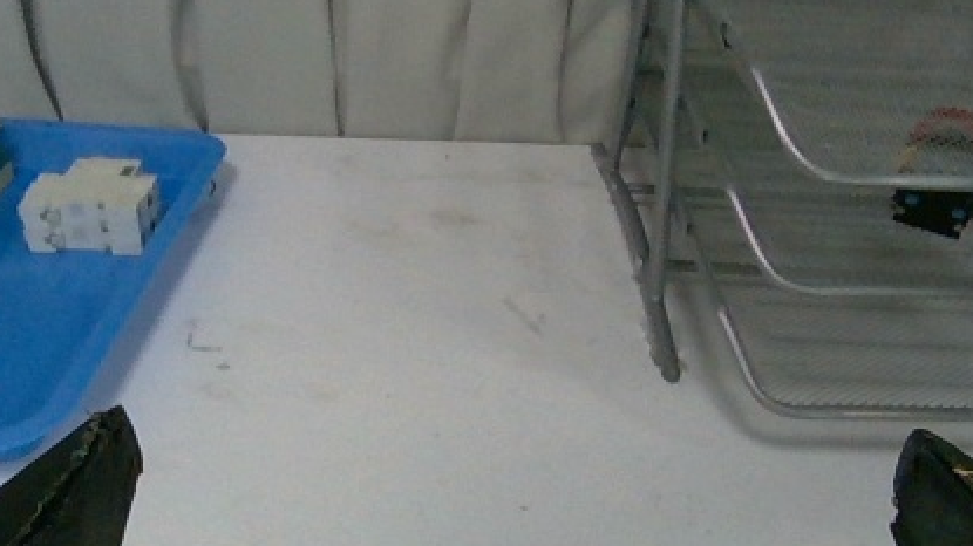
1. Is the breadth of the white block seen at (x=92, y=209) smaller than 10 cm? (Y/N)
Y
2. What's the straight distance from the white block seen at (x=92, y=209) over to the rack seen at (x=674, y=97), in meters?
0.343
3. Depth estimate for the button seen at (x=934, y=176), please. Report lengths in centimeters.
37.6
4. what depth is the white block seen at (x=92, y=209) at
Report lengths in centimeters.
56.3
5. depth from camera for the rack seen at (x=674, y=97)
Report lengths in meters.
0.498
